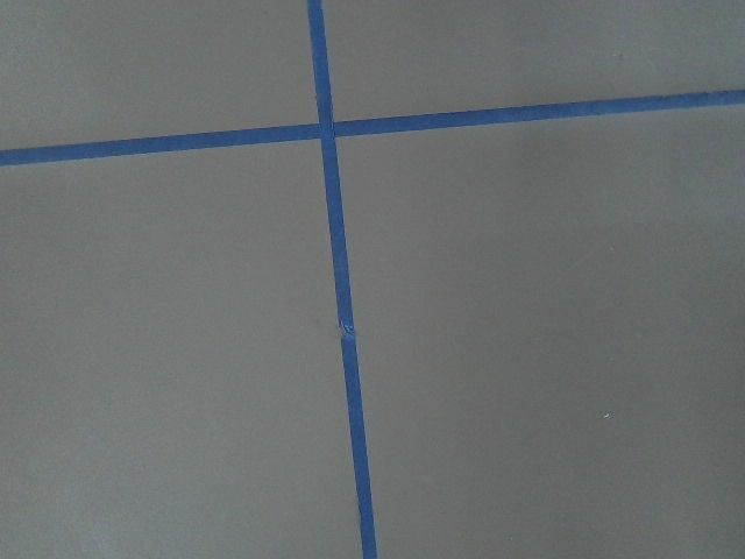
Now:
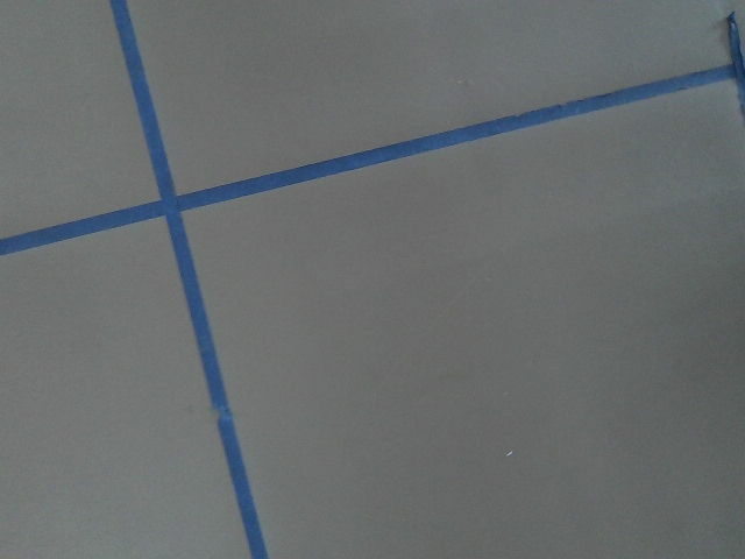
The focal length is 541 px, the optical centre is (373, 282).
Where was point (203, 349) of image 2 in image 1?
[335, 270]
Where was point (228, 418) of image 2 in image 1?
[351, 337]
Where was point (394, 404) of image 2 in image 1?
[502, 351]
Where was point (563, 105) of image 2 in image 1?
[709, 93]
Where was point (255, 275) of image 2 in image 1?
[394, 208]
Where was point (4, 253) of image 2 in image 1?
[169, 150]
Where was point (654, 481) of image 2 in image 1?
[731, 465]
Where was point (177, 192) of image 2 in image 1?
[335, 119]
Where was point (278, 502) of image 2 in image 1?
[381, 423]
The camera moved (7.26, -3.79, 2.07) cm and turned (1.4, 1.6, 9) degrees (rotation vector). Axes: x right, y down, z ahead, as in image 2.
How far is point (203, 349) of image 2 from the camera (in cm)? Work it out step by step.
In image 1: (335, 270)
Lens distortion: small
Without the rotation = (335, 270) rotated by (-1.4, -1.6, -9) degrees = (319, 290)
Shift in x = 319 − 203 = 116 px
Pixels from centre = 319 − 373 = -54 px
Depth = (focal length × move right − pixels from centre × move ahead) / shift = (541 × 7.26 − (-54) × 2.07) / 116 = (3927.66 − (-111.78)) / 116 = 4039.44 / 116 = 34.8 cm
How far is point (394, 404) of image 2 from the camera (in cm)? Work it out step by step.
In image 1: (502, 351)
Lens distortion: small
Without the rotation = (502, 351) rotated by (-1.4, -1.6, -9) degrees = (497, 344)
Shift in x = 497 − 394 = 103 px
Pixels from centre = 497 − 373 = 124 px
Depth = (focal length × move right − pixels from centre × move ahead) / shift = (541 × 7.26 − 124 × 2.07) / 103 = (3927.66 − 256.68) / 103 = 3670.98 / 103 = 35.6 cm
